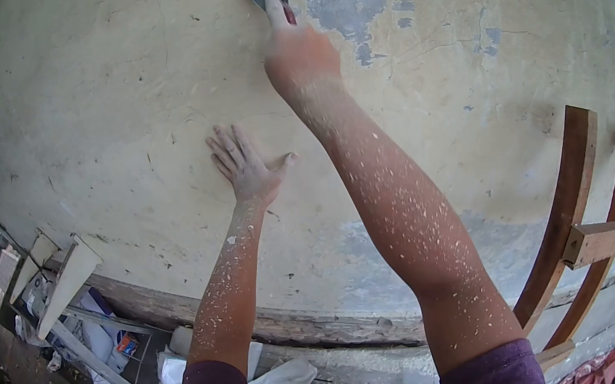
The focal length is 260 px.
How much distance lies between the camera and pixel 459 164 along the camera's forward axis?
412mm

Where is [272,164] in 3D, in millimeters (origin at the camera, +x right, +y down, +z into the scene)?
(-63, -50, 462)

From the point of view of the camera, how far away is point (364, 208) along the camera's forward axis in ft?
0.732

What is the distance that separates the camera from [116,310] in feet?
6.678

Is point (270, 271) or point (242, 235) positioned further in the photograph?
point (270, 271)

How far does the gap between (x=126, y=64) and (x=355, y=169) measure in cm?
41.2

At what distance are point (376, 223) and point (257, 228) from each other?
0.225 m

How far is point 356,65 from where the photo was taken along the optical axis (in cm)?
32.2

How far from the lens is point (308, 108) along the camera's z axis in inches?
8.86

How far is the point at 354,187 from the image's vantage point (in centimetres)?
22.5

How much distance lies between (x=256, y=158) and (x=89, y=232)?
92.5cm

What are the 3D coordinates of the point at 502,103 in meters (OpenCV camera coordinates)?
(0.312, -0.150, 0.310)

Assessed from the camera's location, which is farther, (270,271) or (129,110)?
(270,271)

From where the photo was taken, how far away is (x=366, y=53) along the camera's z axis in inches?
12.05

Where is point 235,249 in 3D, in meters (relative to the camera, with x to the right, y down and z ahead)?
(-0.104, 0.082, 0.357)

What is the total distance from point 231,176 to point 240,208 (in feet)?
0.236

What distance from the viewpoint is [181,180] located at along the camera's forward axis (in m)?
0.514

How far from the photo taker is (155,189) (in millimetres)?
543

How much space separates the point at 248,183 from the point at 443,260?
0.324 m

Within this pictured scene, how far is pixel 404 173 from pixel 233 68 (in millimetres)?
282
